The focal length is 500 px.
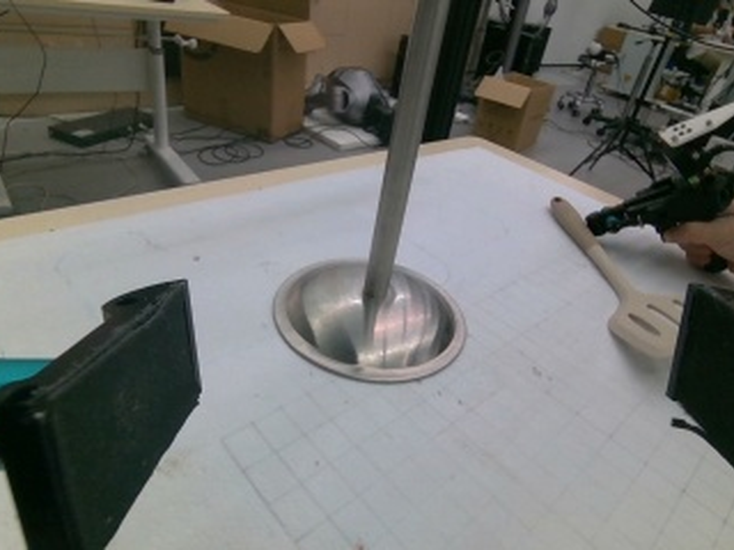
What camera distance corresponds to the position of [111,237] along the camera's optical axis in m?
0.426

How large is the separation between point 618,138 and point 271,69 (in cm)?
218.8

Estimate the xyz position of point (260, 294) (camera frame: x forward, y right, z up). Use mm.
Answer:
(391, -83, -15)

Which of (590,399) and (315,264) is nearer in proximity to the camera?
(590,399)

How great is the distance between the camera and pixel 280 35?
6.946ft

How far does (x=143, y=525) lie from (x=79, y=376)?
218 millimetres

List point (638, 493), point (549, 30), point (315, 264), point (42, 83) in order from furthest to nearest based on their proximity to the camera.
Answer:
point (549, 30), point (42, 83), point (315, 264), point (638, 493)

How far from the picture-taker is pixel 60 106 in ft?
7.084

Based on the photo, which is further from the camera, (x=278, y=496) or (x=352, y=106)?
(x=352, y=106)

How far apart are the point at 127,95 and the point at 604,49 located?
3238 mm

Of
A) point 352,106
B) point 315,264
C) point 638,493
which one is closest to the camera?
point 638,493

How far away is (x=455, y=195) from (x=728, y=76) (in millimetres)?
3664

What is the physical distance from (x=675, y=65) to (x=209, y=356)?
4.138m

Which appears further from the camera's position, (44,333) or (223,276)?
(223,276)

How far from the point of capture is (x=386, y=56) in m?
3.120

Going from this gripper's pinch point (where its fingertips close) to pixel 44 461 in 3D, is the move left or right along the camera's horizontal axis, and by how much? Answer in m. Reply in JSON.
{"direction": "left", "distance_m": 0.047}

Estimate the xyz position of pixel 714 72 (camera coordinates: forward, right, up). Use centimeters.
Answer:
(334.3, 241.0, 140.8)

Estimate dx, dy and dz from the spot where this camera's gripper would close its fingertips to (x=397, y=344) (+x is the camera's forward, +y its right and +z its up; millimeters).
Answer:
(246, 9, -43)

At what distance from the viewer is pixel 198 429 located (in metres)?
0.281

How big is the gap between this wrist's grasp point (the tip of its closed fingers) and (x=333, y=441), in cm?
19.8

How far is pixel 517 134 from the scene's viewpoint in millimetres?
2724

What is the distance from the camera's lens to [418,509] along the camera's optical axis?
259 mm

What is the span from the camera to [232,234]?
457 mm

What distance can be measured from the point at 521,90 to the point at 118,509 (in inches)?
114.38

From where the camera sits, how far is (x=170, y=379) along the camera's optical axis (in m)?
0.078

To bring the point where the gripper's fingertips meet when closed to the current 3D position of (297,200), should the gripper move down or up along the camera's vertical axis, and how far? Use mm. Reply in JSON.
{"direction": "up", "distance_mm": 87}

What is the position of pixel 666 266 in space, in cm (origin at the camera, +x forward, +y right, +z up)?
(53.9, 33.2, 0.9)
